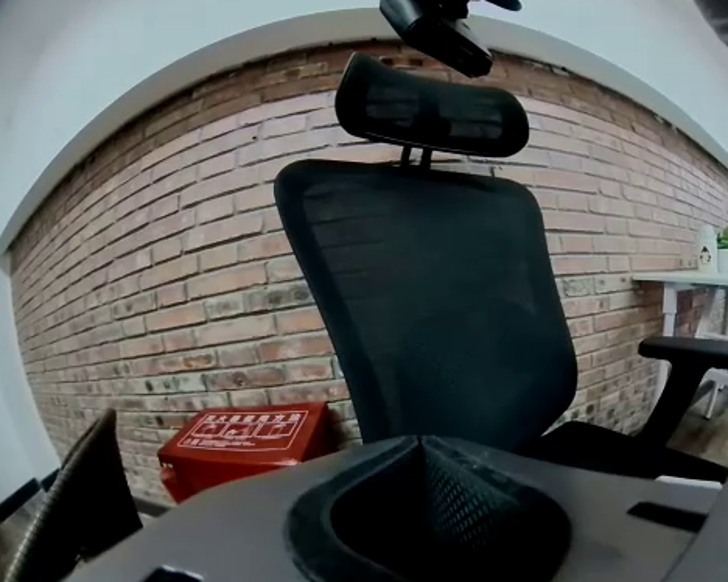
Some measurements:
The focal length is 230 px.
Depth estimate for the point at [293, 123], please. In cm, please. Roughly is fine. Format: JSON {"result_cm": 56}
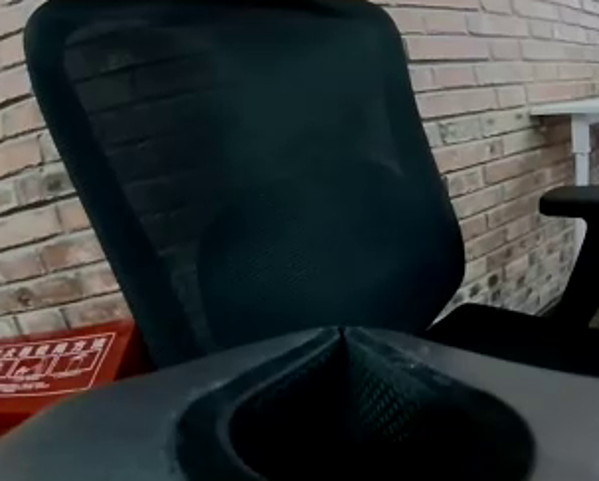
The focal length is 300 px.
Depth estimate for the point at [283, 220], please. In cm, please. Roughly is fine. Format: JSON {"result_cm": 35}
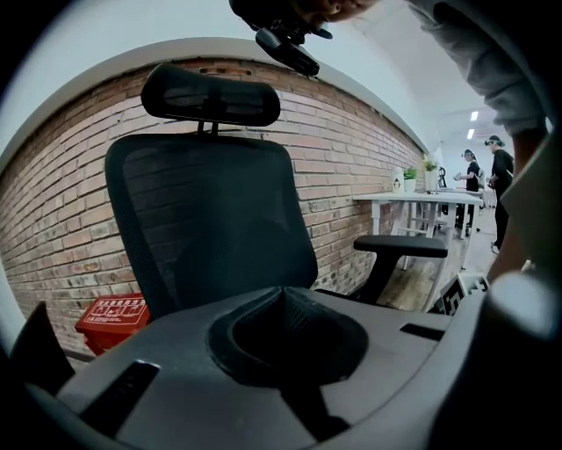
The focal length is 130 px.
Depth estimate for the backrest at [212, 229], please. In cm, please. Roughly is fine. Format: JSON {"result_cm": 29}
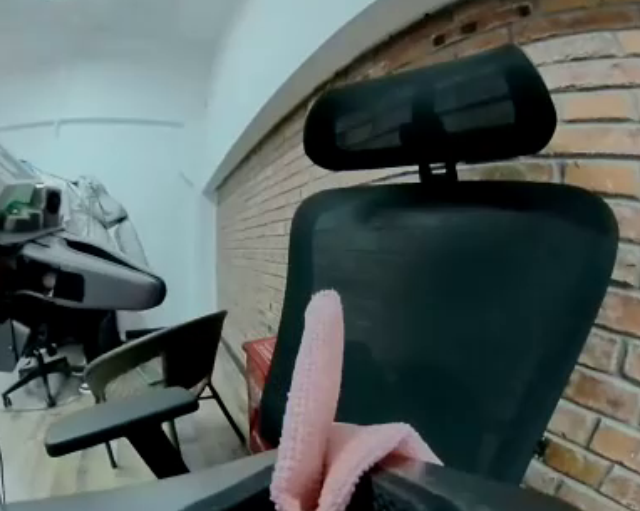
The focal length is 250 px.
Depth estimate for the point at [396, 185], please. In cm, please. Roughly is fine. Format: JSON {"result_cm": 47}
